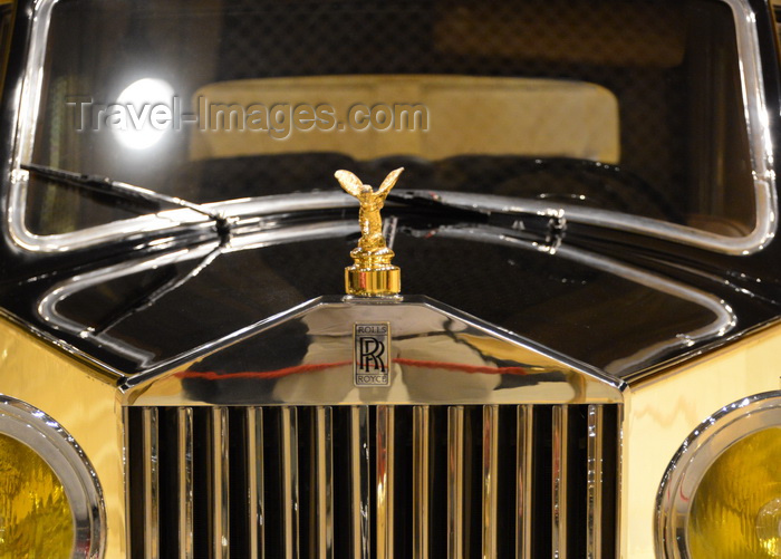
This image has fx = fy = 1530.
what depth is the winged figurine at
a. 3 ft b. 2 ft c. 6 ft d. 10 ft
c.
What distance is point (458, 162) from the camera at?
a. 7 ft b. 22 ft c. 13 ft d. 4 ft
a.
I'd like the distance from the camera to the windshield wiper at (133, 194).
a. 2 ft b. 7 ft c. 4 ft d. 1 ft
b.
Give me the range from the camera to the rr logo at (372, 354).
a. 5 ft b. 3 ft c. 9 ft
a.
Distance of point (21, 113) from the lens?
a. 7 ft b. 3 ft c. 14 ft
a.
